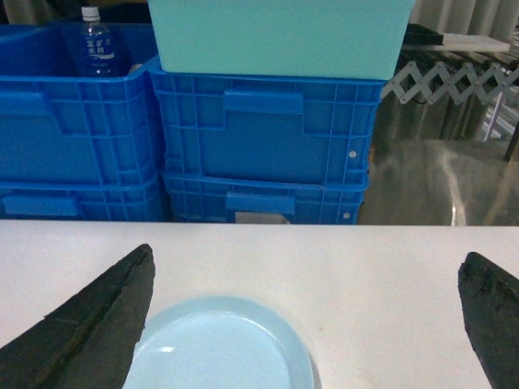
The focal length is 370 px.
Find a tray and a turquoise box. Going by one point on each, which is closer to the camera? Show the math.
Tray: pixel (218, 345), depth ≈ 36.5 cm
Turquoise box: pixel (276, 25), depth ≈ 44.0 cm
Comparison: 36.5 < 44.0
Answer: tray
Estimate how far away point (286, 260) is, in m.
0.477
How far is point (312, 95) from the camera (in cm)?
48.6
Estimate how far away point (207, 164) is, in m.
0.546
